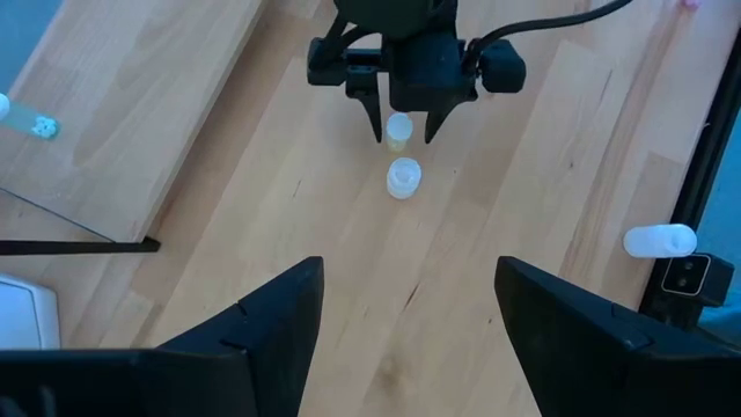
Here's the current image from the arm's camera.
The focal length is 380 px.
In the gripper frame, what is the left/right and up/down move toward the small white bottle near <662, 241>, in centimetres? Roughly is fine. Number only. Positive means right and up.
(27, -10)
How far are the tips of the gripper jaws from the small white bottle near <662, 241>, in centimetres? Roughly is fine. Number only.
37
